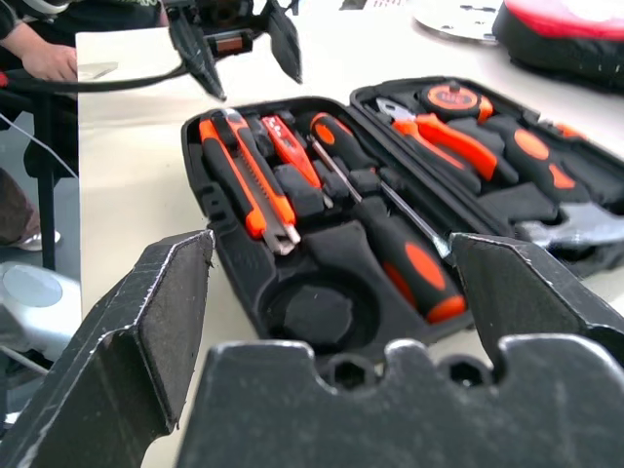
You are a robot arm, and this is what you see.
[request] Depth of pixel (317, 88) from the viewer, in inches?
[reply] Approx. 17.2 in
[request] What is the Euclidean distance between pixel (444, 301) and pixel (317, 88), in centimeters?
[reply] Approx. 32.6 cm
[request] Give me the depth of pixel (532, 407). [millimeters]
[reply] Approx. 43 mm
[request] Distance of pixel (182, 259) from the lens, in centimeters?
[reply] Approx. 7.7 cm
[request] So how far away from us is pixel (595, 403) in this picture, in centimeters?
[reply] Approx. 4.3 cm
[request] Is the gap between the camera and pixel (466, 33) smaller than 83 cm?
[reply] Yes
